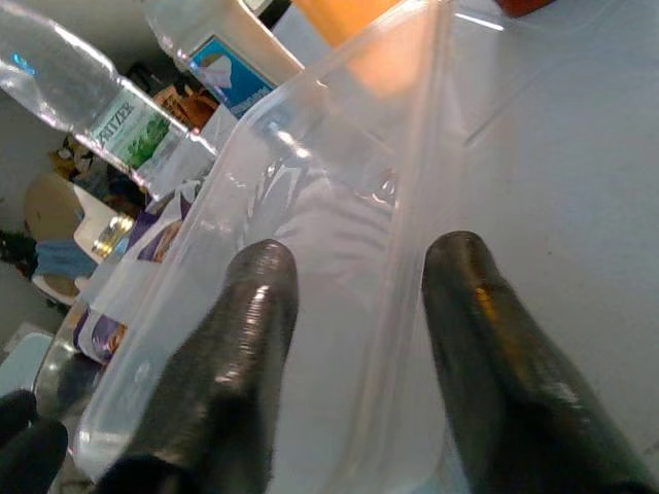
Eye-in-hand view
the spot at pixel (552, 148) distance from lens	125 mm
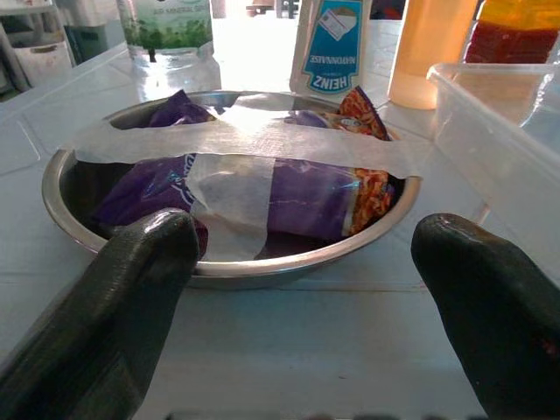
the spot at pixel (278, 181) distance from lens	146 mm
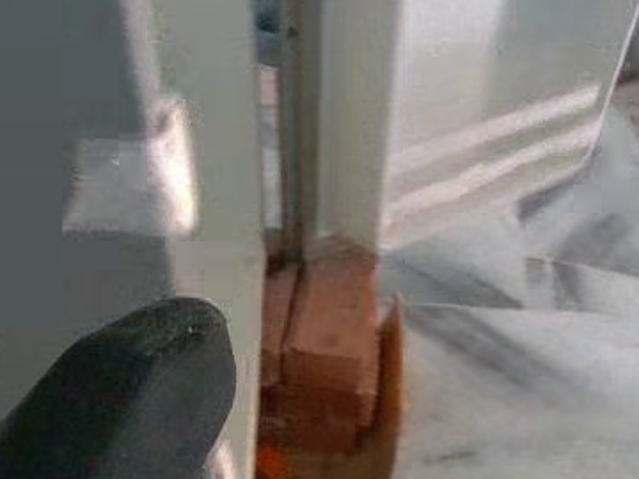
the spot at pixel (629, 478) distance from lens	894 mm
